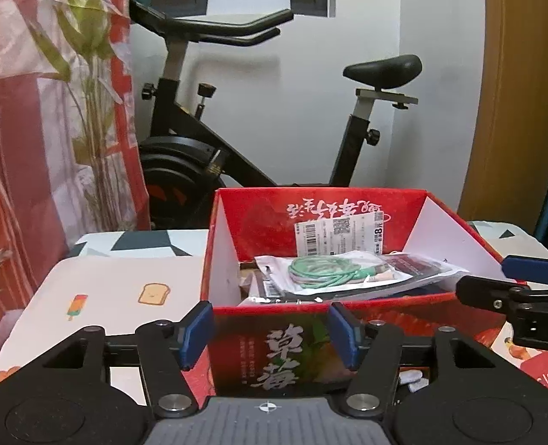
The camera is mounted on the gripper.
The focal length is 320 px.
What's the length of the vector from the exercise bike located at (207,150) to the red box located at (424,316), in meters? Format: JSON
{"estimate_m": 0.801}
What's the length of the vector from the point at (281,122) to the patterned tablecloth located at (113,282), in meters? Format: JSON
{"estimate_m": 0.907}
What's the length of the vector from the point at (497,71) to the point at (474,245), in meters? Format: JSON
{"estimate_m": 0.523}
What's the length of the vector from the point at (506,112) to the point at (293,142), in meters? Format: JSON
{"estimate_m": 0.778}
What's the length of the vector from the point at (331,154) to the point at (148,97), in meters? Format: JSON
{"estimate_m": 0.712}
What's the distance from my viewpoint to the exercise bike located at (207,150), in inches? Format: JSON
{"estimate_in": 35.7}
